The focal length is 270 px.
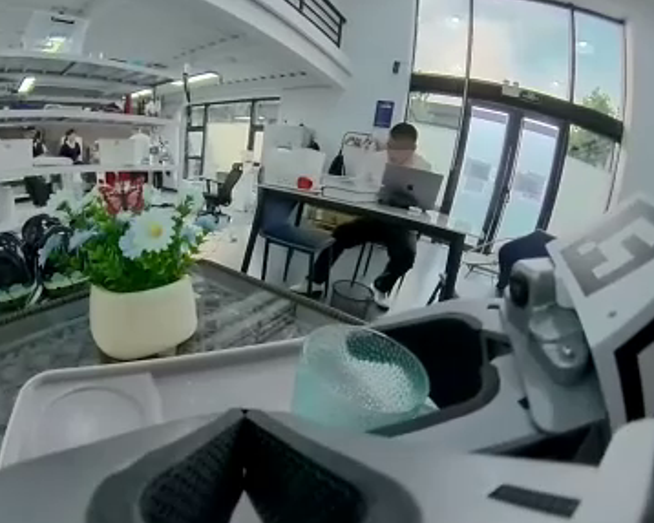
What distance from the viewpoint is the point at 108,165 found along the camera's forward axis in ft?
5.564

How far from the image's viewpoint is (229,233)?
3204 mm

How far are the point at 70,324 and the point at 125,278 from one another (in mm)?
149

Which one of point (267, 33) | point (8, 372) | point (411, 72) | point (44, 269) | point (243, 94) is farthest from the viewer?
point (243, 94)

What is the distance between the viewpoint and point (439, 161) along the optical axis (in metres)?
4.529

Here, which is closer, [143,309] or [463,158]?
[143,309]

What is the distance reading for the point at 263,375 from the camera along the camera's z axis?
0.853 feet

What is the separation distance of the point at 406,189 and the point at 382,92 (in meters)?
3.795

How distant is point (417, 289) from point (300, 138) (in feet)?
10.679

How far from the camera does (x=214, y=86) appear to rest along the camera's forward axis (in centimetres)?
530.9

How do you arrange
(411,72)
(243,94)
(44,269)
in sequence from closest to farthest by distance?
(44,269), (411,72), (243,94)

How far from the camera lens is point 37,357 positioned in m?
0.180

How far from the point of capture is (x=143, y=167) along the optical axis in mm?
1913

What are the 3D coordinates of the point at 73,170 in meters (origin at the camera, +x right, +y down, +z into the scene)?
(-1.866, -0.752, 1.484)

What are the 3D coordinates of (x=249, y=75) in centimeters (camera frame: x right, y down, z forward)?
(-131.7, -370.3, 478.2)

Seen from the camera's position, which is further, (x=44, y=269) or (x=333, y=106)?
(x=333, y=106)

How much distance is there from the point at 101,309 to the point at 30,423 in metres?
0.123

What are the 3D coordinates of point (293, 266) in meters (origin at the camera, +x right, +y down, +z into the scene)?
(-0.270, 0.037, 2.250)

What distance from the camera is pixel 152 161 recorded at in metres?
2.067

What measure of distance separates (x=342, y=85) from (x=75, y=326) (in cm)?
516.6

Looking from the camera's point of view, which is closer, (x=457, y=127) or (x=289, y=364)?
(x=289, y=364)

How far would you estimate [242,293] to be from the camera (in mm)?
445

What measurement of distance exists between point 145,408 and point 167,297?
4.53 inches
